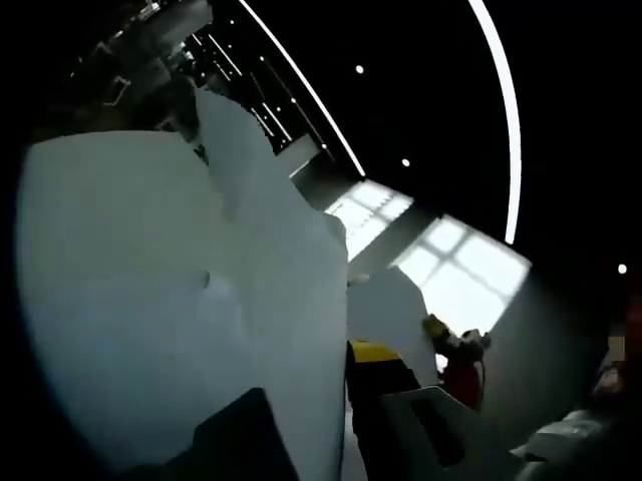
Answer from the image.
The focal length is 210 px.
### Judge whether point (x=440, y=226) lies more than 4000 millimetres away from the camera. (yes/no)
no

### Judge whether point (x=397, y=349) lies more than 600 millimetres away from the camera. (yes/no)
no

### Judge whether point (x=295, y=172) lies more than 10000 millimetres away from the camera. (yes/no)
no

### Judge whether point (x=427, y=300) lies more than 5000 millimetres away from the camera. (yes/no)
no

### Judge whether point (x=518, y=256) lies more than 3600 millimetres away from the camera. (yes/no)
no

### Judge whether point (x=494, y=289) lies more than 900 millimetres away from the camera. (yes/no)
yes

